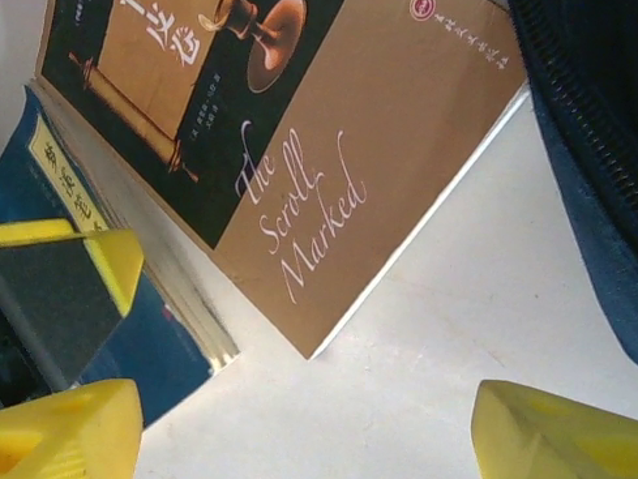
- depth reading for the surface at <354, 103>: 17.4 cm
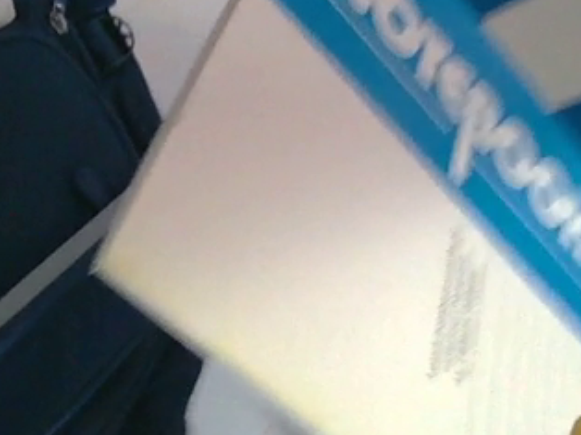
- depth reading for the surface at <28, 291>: 30.3 cm
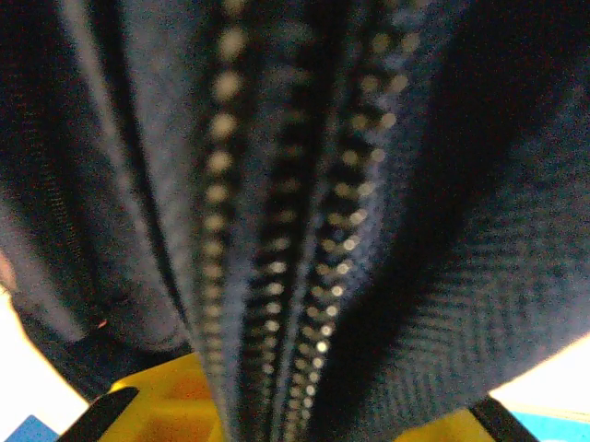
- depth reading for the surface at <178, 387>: 6.9 cm
